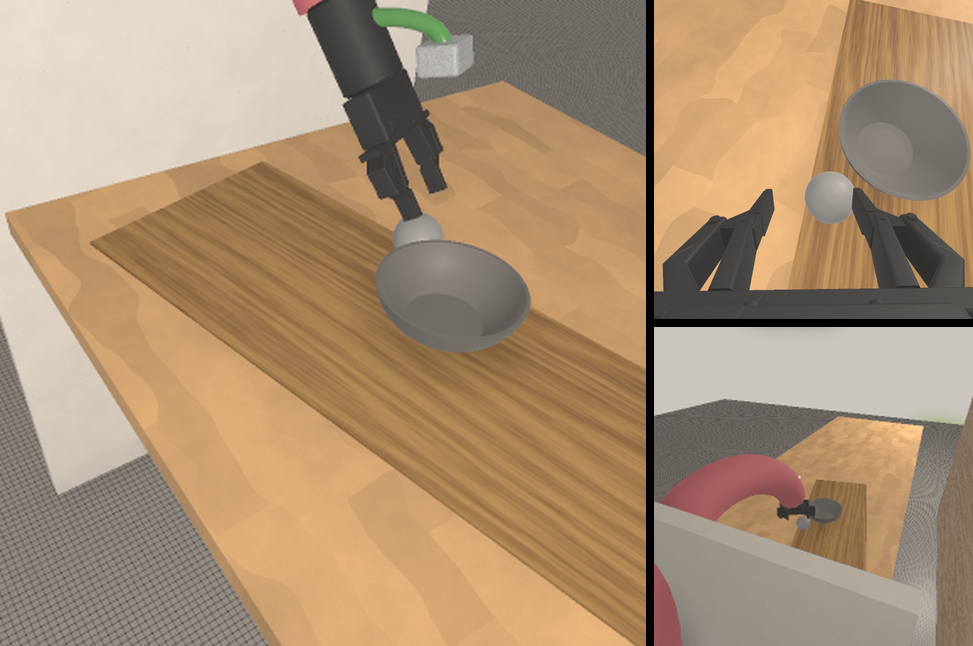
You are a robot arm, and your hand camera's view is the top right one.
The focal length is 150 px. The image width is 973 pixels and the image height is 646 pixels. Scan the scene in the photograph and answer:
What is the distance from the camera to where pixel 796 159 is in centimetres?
17.1

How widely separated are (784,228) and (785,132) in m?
0.104

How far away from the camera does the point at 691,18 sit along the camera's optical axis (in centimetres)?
22.9

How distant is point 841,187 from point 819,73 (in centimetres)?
16.9

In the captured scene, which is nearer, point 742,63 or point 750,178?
point 750,178

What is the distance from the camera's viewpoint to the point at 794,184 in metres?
0.163

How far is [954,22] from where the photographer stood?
0.265 m

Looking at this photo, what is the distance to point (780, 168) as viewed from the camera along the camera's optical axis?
0.167 meters

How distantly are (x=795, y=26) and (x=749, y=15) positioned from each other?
0.074 m

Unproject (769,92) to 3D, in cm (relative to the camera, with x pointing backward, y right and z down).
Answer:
(-19.7, -5.7, -8.5)

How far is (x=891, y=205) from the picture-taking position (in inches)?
6.29

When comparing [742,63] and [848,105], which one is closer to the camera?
[848,105]

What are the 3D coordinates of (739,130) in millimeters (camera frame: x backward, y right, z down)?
(-178, -86, -34)

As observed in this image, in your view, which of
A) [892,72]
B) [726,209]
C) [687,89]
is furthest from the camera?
[892,72]

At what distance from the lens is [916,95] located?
166 millimetres

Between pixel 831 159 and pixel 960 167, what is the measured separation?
0.381ft

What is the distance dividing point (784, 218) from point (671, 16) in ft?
1.096

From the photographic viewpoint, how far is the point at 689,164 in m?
0.161

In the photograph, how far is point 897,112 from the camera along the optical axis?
7.14 inches

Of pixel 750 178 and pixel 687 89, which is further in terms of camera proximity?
pixel 687 89

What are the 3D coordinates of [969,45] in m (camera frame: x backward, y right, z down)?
(-0.249, 0.249, -0.182)

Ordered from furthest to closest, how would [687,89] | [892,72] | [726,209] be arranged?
1. [892,72]
2. [687,89]
3. [726,209]

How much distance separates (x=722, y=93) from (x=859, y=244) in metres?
0.232
